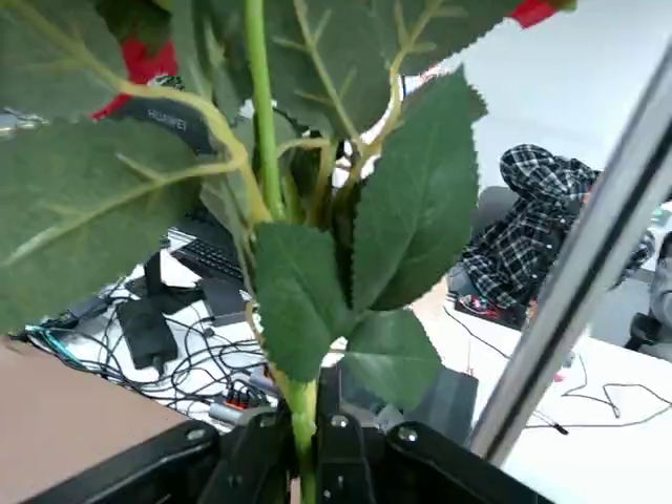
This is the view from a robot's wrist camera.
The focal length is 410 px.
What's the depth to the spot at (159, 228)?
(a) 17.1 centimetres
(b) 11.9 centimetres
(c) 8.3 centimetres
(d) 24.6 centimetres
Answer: c
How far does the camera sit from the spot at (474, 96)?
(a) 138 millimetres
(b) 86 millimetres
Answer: b
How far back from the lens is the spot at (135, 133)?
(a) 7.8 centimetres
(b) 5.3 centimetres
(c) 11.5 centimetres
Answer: a
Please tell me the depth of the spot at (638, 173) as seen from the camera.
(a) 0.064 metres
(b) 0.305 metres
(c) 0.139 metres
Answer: b
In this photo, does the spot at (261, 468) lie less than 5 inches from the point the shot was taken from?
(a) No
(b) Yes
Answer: b
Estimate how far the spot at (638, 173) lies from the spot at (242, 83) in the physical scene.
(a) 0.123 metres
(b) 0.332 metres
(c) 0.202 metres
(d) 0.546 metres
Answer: b
